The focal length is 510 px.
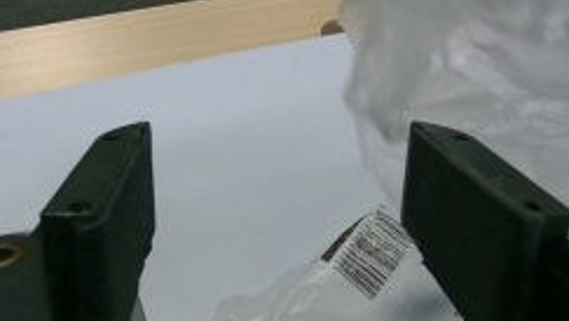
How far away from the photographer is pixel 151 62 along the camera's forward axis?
1.245 feet

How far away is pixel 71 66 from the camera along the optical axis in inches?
14.19

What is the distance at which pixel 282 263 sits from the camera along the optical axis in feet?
0.89

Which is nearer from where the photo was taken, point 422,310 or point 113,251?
point 113,251

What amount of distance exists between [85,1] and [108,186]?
1582mm

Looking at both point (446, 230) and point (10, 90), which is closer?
point (446, 230)

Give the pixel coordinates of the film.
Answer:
(549, 78)

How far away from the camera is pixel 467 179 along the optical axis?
3.41 inches

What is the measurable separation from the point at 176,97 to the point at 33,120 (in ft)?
0.30

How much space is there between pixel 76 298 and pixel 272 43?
1.212 ft

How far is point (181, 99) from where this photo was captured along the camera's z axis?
33.3 cm

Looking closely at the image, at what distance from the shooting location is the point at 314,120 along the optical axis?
0.34m

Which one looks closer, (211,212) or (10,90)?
(211,212)

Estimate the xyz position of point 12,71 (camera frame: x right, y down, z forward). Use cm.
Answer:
(-19.6, -6.4, 34.7)

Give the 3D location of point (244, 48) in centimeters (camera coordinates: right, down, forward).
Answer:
(-3.3, -9.2, 41.0)

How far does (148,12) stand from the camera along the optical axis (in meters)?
0.42

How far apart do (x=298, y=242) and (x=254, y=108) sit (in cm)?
10.2

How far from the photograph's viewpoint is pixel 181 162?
0.985ft
